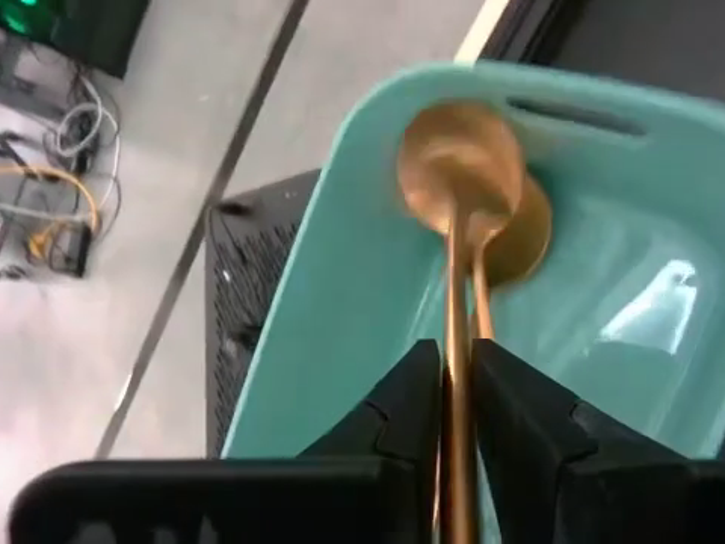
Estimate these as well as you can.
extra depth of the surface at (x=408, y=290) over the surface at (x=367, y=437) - 157 millimetres
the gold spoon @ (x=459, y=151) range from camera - 164 millimetres
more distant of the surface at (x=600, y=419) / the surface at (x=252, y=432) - the surface at (x=252, y=432)
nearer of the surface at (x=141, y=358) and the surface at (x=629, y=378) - the surface at (x=629, y=378)
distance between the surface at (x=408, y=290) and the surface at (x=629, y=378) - 97 millimetres
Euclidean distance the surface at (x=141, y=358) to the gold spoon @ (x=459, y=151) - 2154 millimetres
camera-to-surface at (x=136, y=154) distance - 2222 millimetres
